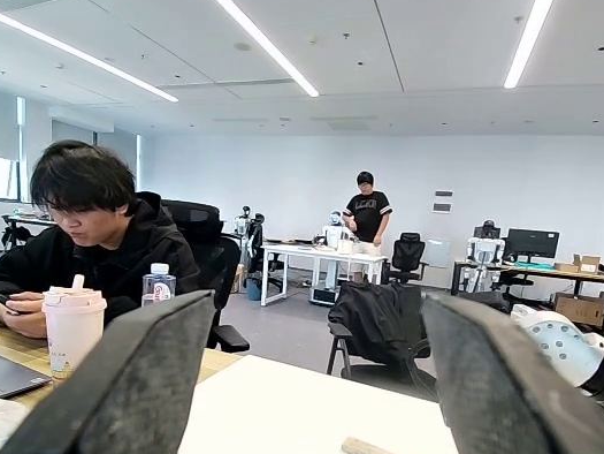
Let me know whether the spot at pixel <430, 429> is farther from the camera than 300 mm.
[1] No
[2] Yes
2
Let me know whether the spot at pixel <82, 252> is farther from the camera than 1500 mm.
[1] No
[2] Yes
1
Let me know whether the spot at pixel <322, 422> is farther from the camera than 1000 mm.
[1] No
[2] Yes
1
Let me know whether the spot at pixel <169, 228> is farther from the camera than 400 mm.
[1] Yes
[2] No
1
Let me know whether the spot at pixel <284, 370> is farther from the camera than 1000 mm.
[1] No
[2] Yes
1
